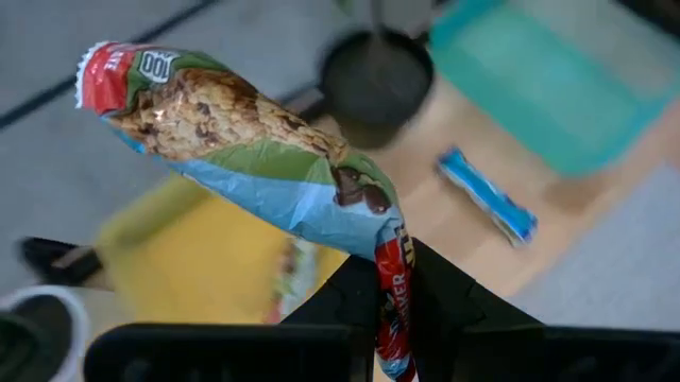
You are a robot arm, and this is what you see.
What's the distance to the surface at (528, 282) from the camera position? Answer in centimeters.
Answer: 37.7
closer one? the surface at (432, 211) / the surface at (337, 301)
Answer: surface at (337, 301)
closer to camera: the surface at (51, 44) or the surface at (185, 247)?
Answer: surface at (185, 247)
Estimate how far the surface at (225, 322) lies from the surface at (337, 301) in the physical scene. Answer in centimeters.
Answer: 34.9
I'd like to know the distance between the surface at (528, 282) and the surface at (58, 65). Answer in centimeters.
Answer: 199.3
